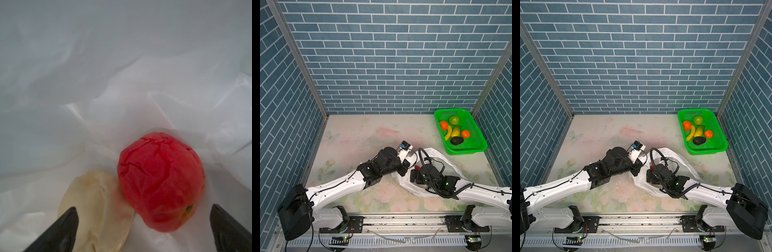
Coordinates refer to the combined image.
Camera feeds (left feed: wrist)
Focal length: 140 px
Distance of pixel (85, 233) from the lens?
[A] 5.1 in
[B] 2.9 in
A
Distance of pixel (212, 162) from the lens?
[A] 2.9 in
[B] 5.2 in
B
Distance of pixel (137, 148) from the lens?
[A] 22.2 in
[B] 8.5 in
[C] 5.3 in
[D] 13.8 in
C
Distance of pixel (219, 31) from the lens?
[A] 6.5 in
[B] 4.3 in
A
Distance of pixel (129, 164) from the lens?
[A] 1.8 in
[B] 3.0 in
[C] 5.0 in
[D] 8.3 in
C
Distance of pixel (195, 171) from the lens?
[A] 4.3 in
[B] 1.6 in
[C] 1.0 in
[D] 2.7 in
A
